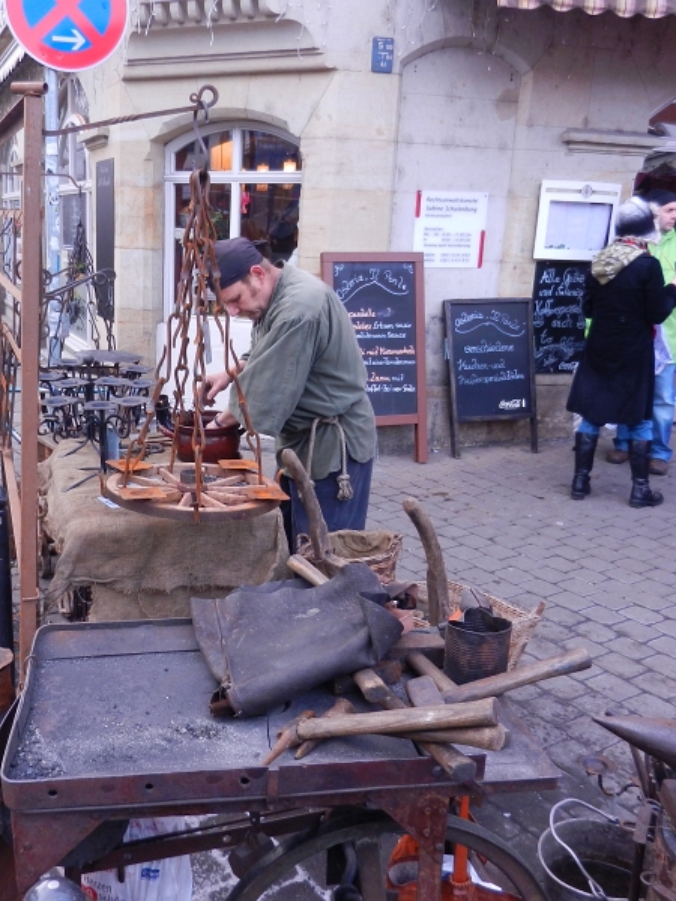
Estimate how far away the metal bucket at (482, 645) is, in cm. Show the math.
Edges: (473, 607), (473, 681)
Physical span: about 18.2 cm
Apparent span = 681 - 607 = 74 px
Focal length: about 880 px
Depth = focal length * physical span / apparent span = 880 * 18.2 / 74 = 216.4 cm
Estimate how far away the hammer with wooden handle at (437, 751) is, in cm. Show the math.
Edges: (356, 672), (471, 780)
Physical span: about 34.0 cm
Apparent span = sqrt((471 - 356)^2 + (780 - 672)^2) = 158 px
Depth = focal length * physical span / apparent span = 880 * 34.0 / 158 = 189.4 cm
